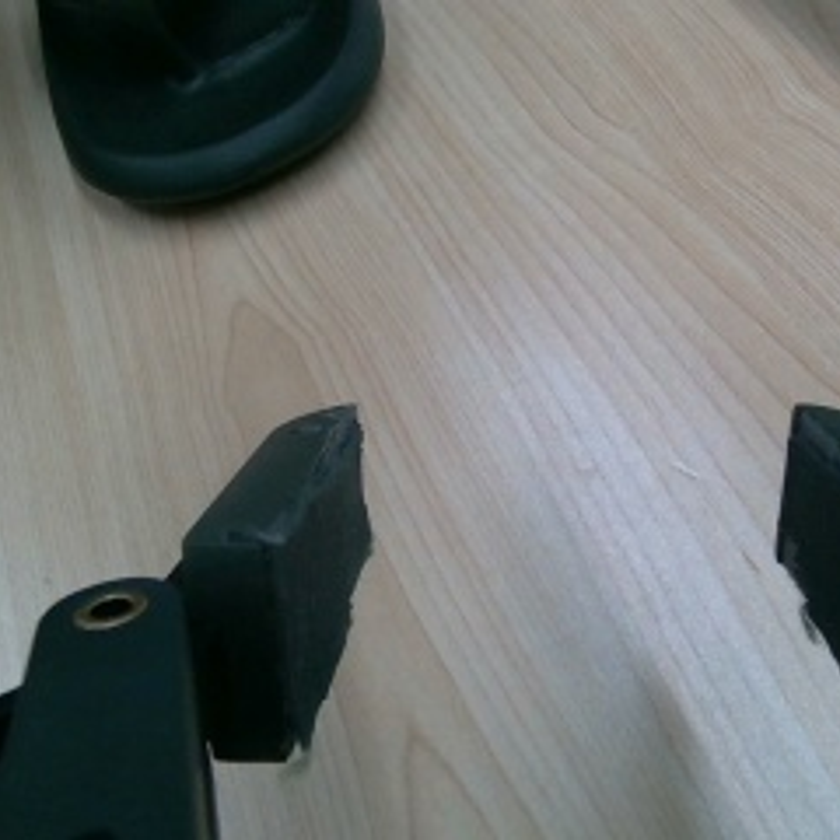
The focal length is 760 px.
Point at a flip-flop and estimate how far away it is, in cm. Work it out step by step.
Location: (208, 89)
Edge pixels: (54, 101), (365, 101)
Apparent size = 365 − 54 = 311 px
True size ≈ 10.4 cm
Distance from the camera = focal length × true size / apparent size = 760 × 10.4 / 311 = 25.4 cm
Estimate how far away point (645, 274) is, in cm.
21.1
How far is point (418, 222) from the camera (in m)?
0.227
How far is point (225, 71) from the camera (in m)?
0.244
